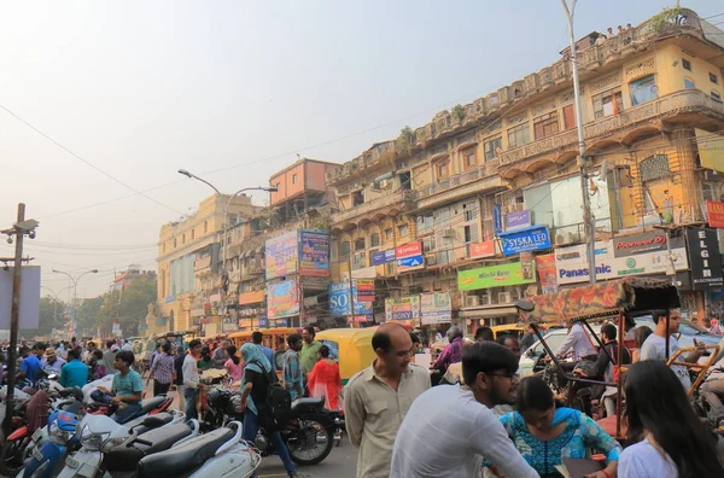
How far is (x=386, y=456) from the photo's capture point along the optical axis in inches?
127

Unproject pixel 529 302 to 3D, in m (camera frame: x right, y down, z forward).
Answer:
(1.91, 0.72, 6.39)

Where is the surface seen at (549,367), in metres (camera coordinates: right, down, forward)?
(2.84, 1.95, 8.48)

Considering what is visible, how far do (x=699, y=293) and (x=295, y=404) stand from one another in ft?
59.7

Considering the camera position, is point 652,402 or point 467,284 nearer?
point 652,402

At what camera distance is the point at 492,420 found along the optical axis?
2105mm

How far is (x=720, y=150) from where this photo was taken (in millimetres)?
22266

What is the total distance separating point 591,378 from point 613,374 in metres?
0.34

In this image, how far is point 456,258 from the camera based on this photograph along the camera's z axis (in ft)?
100.0

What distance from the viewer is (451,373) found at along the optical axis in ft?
23.0

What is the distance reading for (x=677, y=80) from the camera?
2222cm

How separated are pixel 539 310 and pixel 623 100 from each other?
20669mm

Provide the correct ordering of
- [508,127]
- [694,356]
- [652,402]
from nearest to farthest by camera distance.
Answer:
[652,402] → [694,356] → [508,127]

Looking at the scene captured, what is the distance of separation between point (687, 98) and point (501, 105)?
9.14m

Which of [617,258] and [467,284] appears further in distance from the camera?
[467,284]

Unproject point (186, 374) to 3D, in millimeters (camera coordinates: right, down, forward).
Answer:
(-3049, 2357, 9719)

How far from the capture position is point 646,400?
2.26m

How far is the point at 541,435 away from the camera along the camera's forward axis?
3.17m

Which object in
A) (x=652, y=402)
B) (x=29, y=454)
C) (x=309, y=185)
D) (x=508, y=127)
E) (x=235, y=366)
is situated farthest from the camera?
(x=309, y=185)

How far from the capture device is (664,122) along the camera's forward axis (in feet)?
71.6

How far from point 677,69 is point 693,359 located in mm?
20893

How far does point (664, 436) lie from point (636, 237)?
2167 cm
